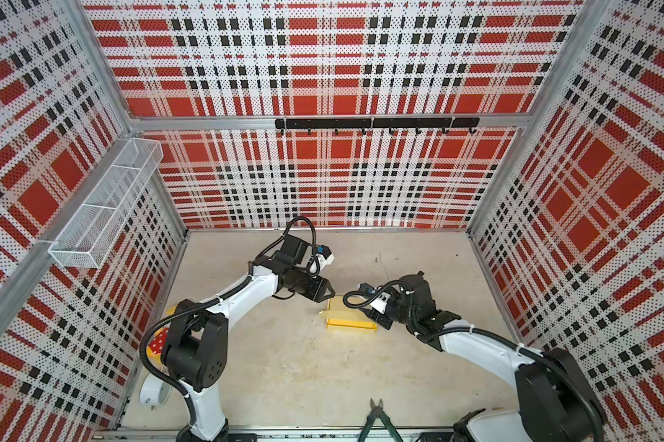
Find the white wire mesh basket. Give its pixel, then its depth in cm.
(110, 201), 78.1 cm
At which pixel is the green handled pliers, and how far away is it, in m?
(376, 411), 0.803 m
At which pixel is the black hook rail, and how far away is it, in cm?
(282, 125), 90.1 cm
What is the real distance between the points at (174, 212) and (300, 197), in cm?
48.5
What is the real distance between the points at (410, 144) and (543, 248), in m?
0.505
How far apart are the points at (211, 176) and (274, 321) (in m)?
0.556
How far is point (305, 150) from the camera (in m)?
1.015
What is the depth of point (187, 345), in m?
0.514
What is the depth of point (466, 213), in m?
1.216
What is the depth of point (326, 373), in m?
0.874
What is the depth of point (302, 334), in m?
0.953
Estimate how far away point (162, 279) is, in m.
1.138
